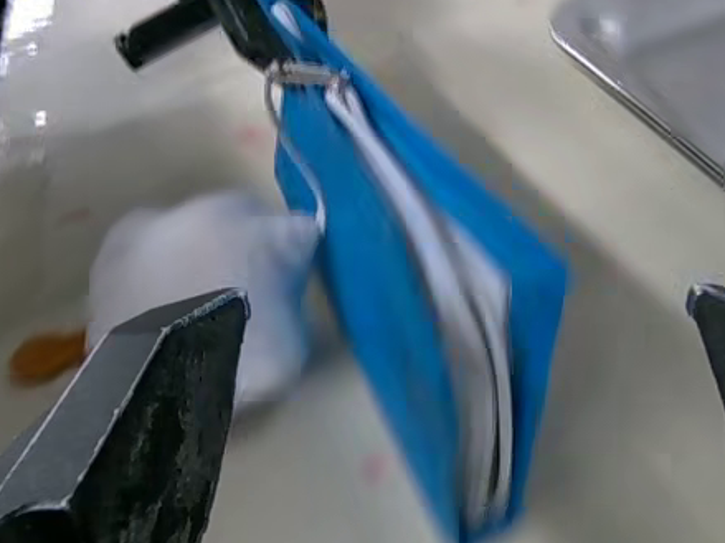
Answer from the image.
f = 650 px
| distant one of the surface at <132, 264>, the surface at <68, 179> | the surface at <68, 179> |
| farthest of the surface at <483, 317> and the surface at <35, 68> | the surface at <35, 68> |
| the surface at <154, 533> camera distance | 7 centimeters |
